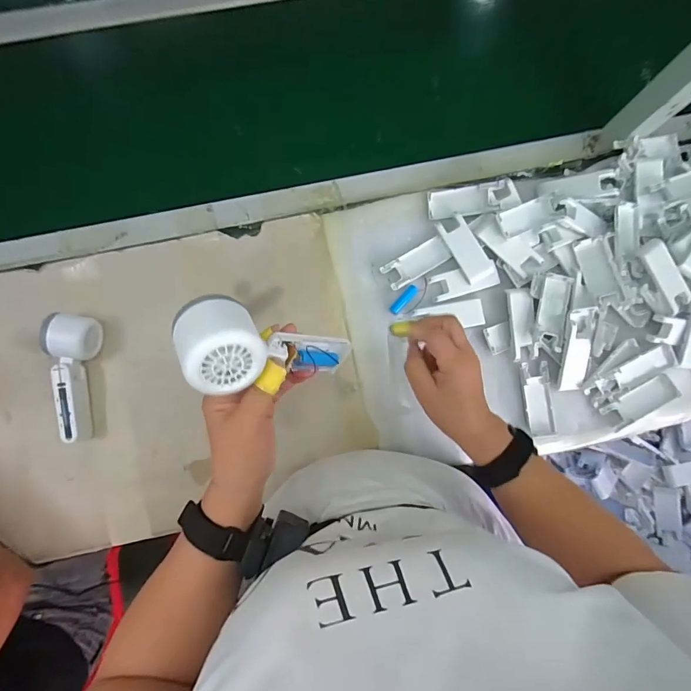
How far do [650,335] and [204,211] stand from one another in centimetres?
65.3

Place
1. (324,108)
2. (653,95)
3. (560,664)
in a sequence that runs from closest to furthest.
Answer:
(560,664)
(653,95)
(324,108)

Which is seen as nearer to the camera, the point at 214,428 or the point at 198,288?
the point at 214,428

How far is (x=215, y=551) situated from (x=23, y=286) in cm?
48.8

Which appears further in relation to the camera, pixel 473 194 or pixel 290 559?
pixel 473 194

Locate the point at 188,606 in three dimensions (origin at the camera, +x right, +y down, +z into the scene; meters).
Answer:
(-0.118, 0.197, 0.319)

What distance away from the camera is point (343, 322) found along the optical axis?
61.2 cm

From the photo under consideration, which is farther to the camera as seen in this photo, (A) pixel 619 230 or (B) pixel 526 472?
(A) pixel 619 230

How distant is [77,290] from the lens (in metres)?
0.586

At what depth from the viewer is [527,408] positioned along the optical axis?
1.978 feet

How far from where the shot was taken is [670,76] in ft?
1.644

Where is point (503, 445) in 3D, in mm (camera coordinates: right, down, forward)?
(151, 96, 404)

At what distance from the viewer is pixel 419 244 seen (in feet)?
1.998

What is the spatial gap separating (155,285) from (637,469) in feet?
2.911

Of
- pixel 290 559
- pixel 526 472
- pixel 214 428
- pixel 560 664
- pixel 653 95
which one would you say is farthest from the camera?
pixel 653 95

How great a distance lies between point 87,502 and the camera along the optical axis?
0.573m

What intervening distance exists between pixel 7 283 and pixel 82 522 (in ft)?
1.122

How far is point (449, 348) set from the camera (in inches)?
15.46

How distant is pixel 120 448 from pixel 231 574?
34.0cm

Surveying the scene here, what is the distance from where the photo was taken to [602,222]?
58.3 cm

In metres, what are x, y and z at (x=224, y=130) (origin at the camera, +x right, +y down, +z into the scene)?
(-0.179, -0.318, 0.624)

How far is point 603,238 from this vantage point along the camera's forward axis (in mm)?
576

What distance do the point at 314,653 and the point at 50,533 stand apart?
0.523 meters
